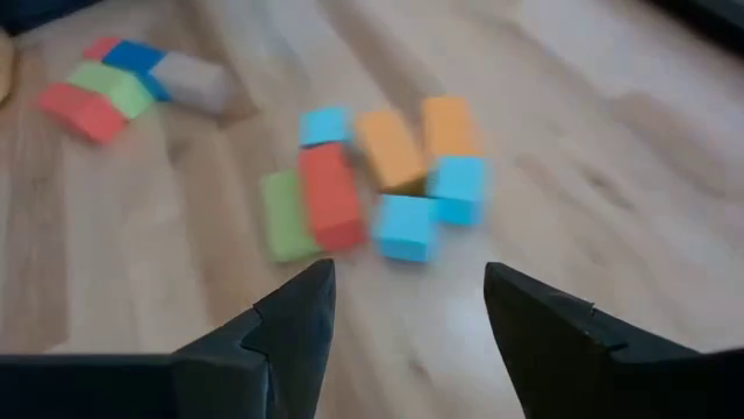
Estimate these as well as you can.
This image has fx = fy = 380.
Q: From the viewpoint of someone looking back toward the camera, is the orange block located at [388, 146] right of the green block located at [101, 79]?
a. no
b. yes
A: a
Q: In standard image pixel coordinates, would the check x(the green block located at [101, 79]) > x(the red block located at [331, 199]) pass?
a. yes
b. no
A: b
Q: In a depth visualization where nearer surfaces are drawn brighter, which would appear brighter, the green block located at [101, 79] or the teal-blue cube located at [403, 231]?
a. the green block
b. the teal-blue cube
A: b
